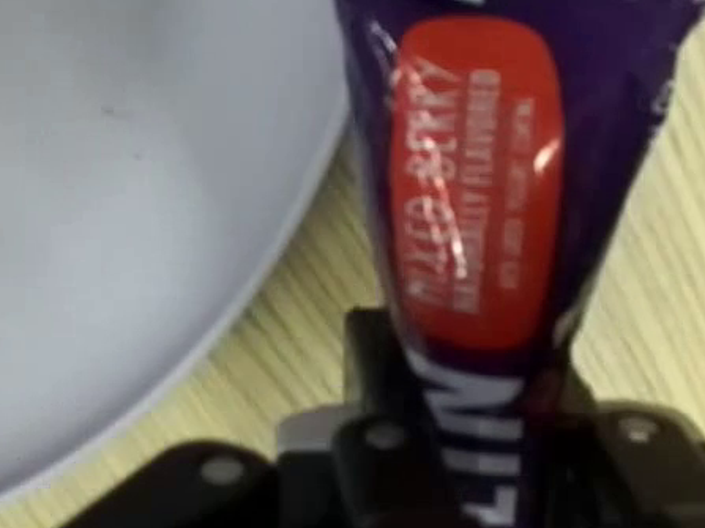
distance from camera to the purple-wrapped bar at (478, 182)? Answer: Approximately 0.135 m
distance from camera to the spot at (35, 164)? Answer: Approximately 0.204 m
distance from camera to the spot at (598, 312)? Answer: Approximately 0.237 m
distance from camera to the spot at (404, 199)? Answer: Approximately 0.139 m
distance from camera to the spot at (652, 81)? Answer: Approximately 0.133 m
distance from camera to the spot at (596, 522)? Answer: Approximately 0.126 m
